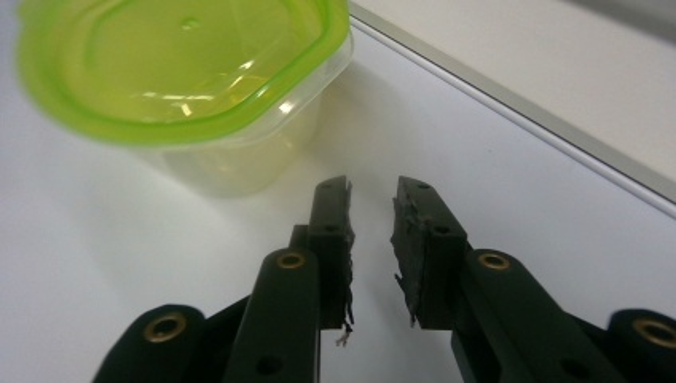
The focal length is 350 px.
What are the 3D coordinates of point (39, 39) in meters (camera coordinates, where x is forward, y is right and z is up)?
(0.112, -0.097, 0.049)

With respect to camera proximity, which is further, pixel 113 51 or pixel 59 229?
pixel 59 229

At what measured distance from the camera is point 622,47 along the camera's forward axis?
0.171 m

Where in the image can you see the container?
(184, 72)

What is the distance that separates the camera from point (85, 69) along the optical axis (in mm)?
114

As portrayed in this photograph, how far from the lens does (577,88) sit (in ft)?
0.524

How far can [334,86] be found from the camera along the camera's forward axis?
0.183m

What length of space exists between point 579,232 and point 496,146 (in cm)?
5.0

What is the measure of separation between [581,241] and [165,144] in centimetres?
15.5

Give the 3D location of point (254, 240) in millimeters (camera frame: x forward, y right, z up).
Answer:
(142, -34, -20)

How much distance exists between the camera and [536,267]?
134 mm

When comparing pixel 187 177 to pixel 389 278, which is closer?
pixel 389 278

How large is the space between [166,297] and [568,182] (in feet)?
0.569

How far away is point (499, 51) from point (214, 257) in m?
0.166

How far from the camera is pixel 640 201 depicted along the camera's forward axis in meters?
0.146

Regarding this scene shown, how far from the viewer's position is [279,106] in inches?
3.93

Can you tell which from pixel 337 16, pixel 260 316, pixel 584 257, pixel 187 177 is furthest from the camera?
pixel 187 177

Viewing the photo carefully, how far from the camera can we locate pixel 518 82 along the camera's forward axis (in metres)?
0.163
